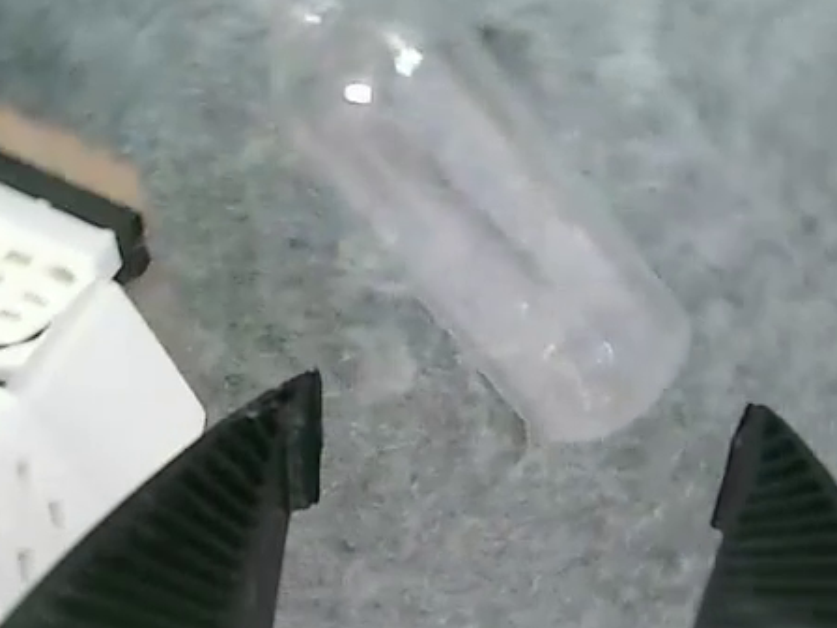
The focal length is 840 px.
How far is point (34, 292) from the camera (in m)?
0.190
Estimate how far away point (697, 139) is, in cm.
19.0
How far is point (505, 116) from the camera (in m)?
0.189
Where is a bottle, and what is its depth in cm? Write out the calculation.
Location: (400, 114)
Opposite edges: (382, 240), (532, 114)
Size in the image = sqrt((532 - 382)^2 + (240 - 114)^2) = 196 px
Real size: about 4.6 cm
Depth = focal length * real size / size in the image = 840 * 4.6 / 196 = 19.7 cm
